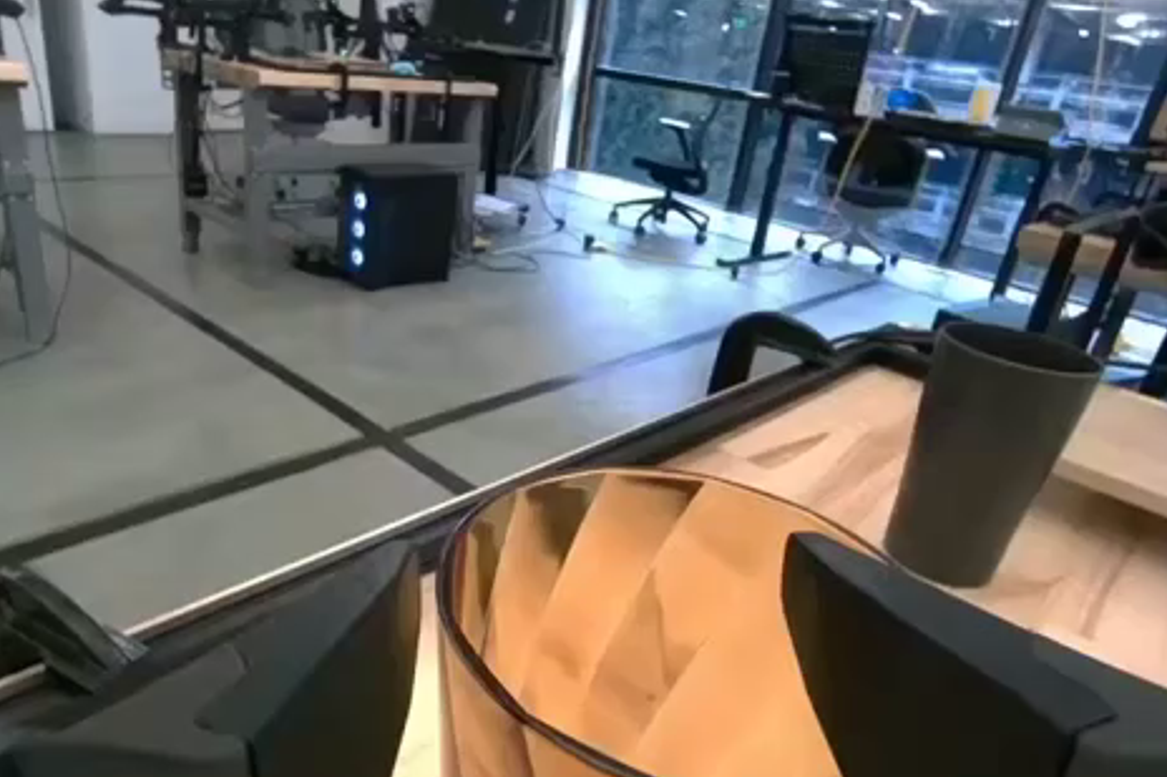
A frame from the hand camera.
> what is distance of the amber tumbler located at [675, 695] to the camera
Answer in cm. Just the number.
17.0
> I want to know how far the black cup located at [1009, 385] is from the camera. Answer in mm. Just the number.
387
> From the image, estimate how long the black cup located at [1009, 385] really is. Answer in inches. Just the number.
5.6
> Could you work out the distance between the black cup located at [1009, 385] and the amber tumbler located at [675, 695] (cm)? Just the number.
30.6
